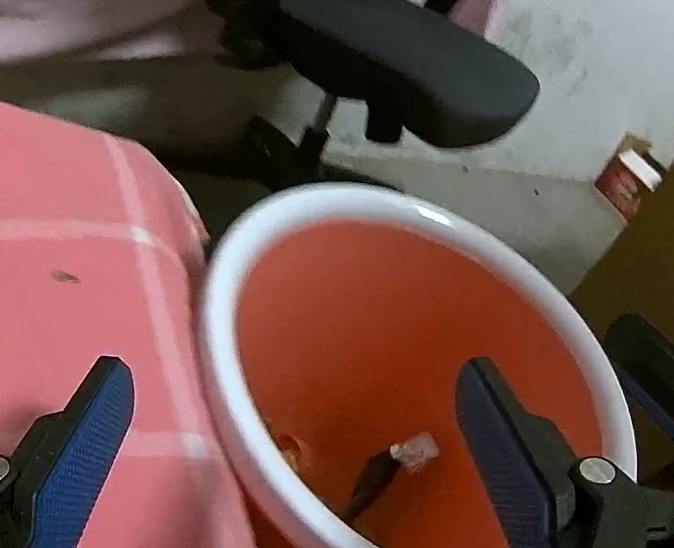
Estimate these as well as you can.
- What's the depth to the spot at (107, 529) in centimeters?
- Its depth is about 15.1 centimeters.
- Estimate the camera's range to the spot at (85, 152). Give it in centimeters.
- Depth: 27.7 centimeters.
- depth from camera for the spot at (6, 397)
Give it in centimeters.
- It's about 16.4 centimeters away.
